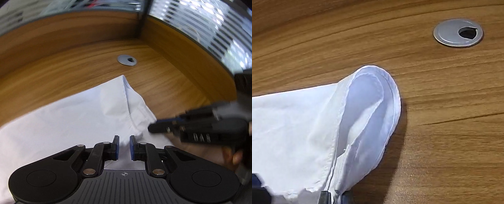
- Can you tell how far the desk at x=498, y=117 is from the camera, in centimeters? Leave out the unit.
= 19
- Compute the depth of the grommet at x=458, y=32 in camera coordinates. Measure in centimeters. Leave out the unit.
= 27
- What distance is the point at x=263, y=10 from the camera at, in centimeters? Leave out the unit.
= 44
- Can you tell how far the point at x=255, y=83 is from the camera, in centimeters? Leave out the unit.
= 32
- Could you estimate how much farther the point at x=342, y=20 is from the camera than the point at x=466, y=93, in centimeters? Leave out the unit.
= 16
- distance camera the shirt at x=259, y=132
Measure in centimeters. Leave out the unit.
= 24
